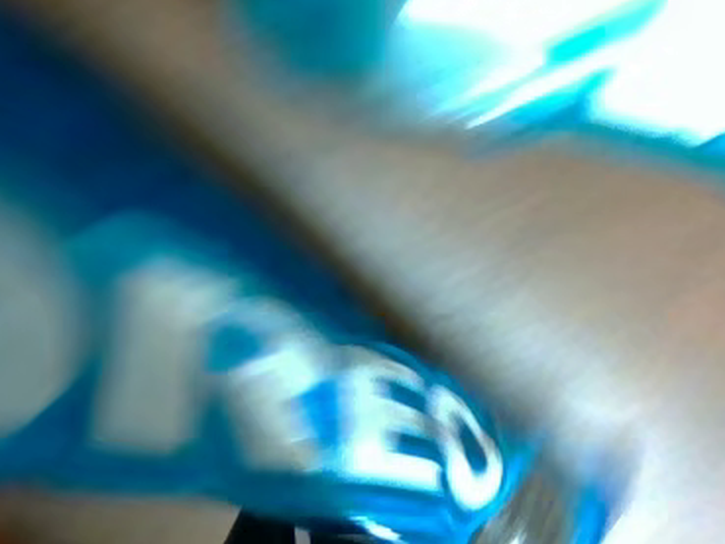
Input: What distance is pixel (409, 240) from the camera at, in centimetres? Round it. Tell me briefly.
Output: Pixel (409, 240) sits 11cm from the camera.
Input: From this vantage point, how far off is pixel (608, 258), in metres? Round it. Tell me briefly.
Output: The distance between the lens and pixel (608, 258) is 0.14m.
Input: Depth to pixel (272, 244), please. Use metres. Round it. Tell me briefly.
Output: Along the camera's viewing axis, pixel (272, 244) is 0.10m out.
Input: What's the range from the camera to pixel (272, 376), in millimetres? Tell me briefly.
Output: From the viewpoint of this photo, pixel (272, 376) is 106mm away.
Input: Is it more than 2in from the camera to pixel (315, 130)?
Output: yes
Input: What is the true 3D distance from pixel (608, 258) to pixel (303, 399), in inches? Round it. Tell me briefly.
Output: The real-world distance between pixel (608, 258) and pixel (303, 399) is approximately 3in.
